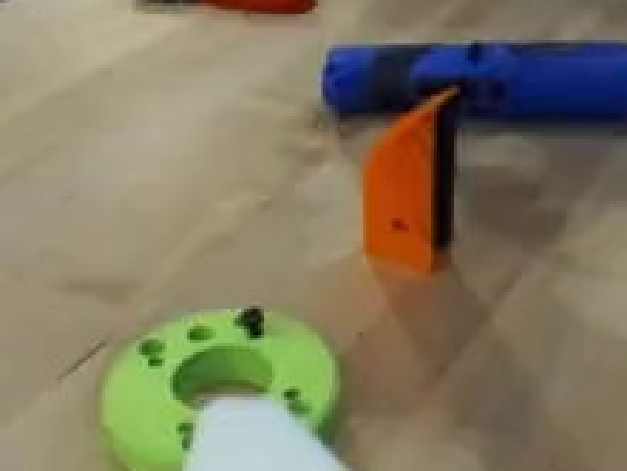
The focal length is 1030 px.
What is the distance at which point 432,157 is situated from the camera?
1.500 feet

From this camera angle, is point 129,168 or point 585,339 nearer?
point 585,339

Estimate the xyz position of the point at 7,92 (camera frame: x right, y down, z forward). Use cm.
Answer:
(-18.0, -8.5, 65.9)

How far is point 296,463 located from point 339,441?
0.257 meters

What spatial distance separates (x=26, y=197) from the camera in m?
0.557

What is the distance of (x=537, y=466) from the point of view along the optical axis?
0.379 m

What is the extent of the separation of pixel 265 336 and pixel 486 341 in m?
0.096

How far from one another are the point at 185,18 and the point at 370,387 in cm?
40.6

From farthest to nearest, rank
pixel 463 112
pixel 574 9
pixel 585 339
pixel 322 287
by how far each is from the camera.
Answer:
pixel 574 9 → pixel 463 112 → pixel 322 287 → pixel 585 339

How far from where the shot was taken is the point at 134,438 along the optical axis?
378 mm

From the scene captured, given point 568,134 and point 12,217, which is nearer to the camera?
point 12,217

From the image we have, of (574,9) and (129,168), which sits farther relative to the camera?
(574,9)

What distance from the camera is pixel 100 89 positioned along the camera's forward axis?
2.166 feet

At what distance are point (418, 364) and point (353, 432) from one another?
48 mm

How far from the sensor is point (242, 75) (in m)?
0.672

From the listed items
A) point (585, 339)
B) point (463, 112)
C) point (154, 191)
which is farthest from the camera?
point (463, 112)

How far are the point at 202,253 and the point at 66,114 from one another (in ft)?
0.568

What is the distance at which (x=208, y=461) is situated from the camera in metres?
0.146

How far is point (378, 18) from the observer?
0.744 m

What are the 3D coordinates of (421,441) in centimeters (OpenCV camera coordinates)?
(4.2, 7.9, 39.4)

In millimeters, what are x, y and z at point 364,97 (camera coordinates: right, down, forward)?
(31, -80, 606)

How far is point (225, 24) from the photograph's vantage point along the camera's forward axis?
0.739m

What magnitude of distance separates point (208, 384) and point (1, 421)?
79mm
